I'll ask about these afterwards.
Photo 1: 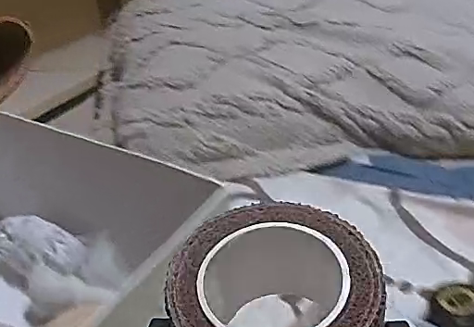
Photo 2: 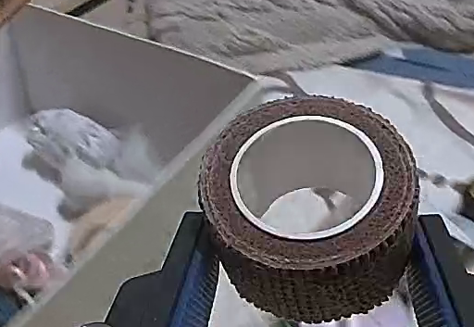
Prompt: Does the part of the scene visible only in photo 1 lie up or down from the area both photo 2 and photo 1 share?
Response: up

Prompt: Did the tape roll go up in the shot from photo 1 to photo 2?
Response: yes

